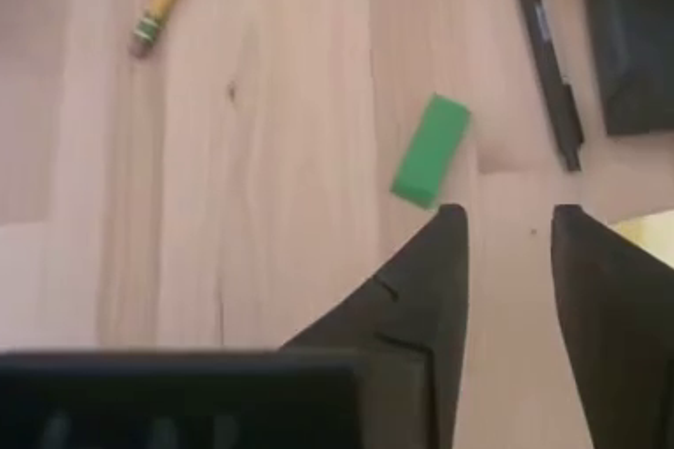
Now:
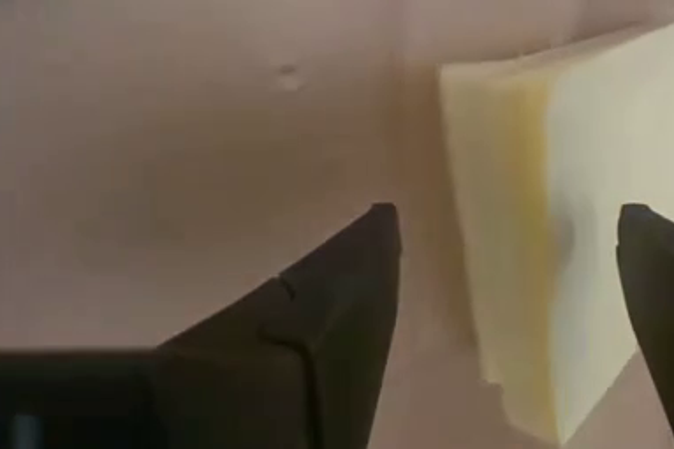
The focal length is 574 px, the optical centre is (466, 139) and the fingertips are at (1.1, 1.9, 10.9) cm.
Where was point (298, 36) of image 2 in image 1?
[538, 216]
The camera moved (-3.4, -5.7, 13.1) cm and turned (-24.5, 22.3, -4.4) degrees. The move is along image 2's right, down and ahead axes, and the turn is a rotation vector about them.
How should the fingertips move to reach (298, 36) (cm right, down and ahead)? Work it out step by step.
Match in image 1: (538, 216)
Lens distortion: small
Without the rotation = (538, 216) rotated by (24.5, -22.3, 4.4) degrees = (309, -43)
Parallax in y = -43 - 36 = -79 px
Pixels from centre = -43 - 139 = -182 px
Depth = (focal length * move down - pixels from centre * move ahead) / parallax = (574 * (-5.7) - (-182) * 13.1) / (-79) = (-3271.8 - (-2384.2)) / (-79) = -887.6 / (-79) = 11.2 cm
Right of the camera = (x - centre x) * depth / focal length = (298 - 466) * 11.2 / 574 = -3.3 cm
Down from the camera = (y - centre y) * depth / focal length = (36 - 139) * 11.2 / 574 = -2.0 cm
Offset = (right, down, depth) - fingertips = (-3.3, -2.0, 11.2) - (1.1, 1.9, 10.9) = (-4.4, -3.9, 0.3) cm
Would the fingertips close on that exact spot? no
